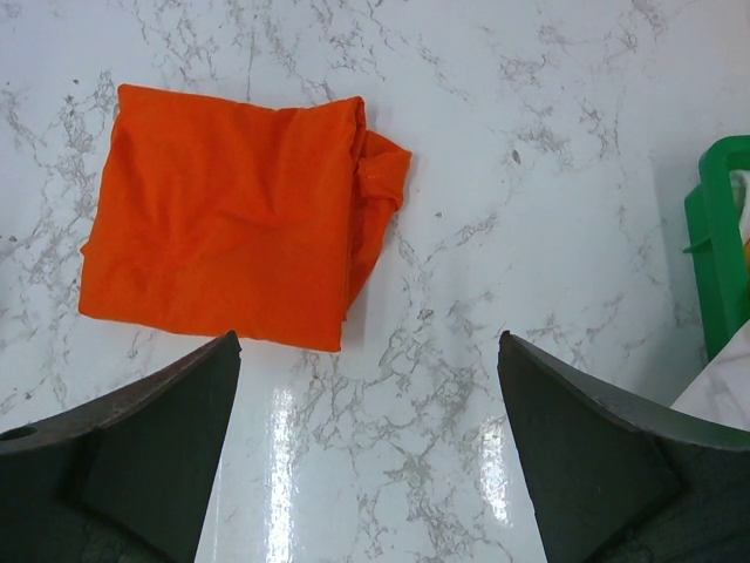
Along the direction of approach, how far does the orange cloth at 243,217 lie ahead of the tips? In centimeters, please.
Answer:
~20 centimeters.
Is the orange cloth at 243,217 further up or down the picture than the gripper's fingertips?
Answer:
Up.
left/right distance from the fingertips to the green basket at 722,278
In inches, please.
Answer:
Right: 9 inches.
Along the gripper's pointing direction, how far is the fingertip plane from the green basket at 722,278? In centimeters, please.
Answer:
~10 centimeters.
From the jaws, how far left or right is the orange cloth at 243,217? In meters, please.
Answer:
Left: 0.10 meters.
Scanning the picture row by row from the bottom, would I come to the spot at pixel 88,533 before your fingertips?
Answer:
Yes.
